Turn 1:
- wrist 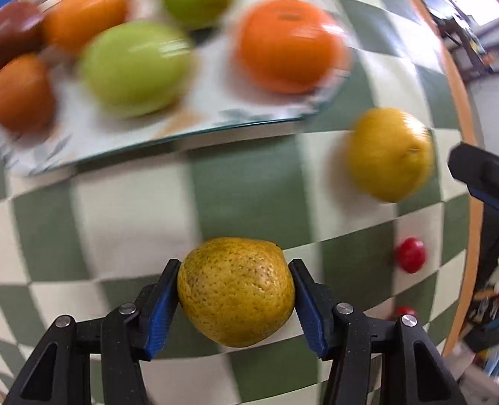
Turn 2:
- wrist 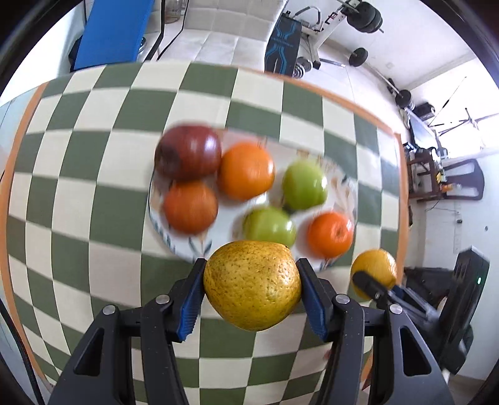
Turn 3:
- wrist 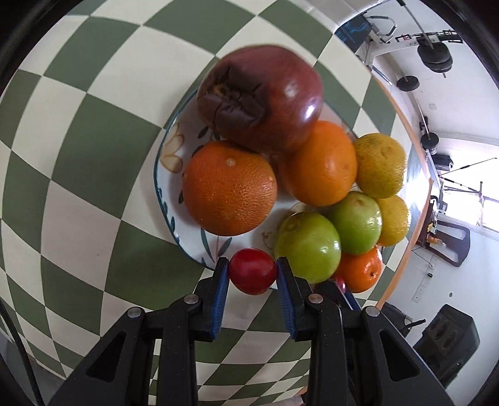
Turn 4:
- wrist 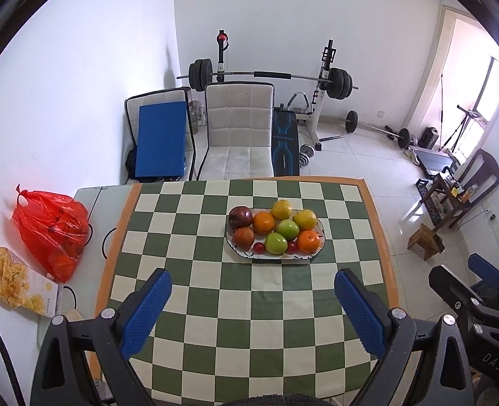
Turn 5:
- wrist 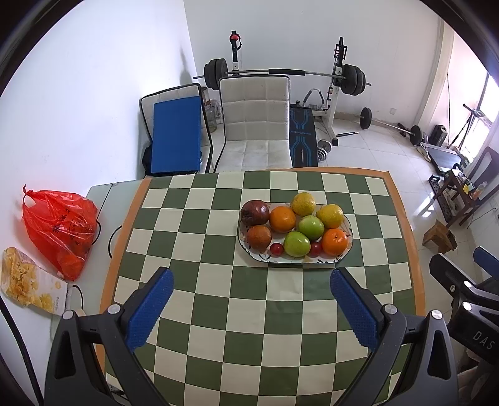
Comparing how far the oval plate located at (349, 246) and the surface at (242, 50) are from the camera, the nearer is the oval plate located at (349, 246).
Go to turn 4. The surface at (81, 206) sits fifty-seven centimetres from the camera.
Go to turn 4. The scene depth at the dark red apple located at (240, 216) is fifty-three centimetres.
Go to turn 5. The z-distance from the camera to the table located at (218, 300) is thirty-eight centimetres.
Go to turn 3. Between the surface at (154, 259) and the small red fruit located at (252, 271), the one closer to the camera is the small red fruit located at (252, 271).
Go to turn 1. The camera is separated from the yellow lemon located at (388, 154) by ten centimetres.
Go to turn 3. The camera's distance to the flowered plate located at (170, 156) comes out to ten centimetres.
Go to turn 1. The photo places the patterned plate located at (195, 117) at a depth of twelve centimetres.
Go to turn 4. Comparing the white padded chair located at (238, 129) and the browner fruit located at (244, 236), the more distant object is the white padded chair.
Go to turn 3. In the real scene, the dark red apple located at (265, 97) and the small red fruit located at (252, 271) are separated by nine centimetres, point to point.
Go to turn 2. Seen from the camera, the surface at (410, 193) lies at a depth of one hundred forty-six centimetres.
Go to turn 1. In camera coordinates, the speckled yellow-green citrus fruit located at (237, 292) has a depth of eight centimetres.
